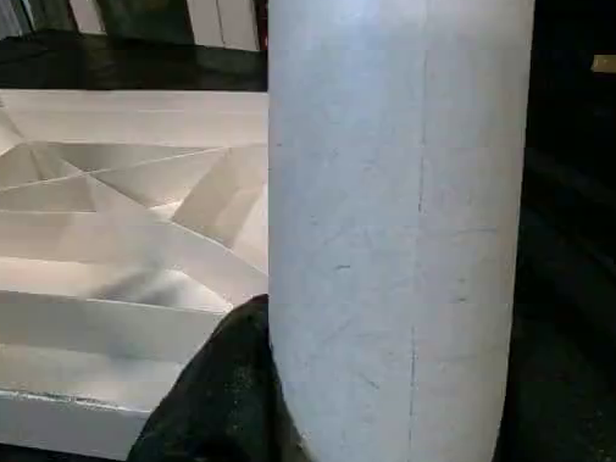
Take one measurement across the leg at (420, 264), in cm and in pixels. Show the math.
Real size ≈ 3.8 cm
Endpoints: (270, 264), (515, 264)
Size in the image = 515 - 270 = 245 px
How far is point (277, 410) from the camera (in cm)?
7.7
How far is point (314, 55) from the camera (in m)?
0.063
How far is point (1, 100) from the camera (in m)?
0.430
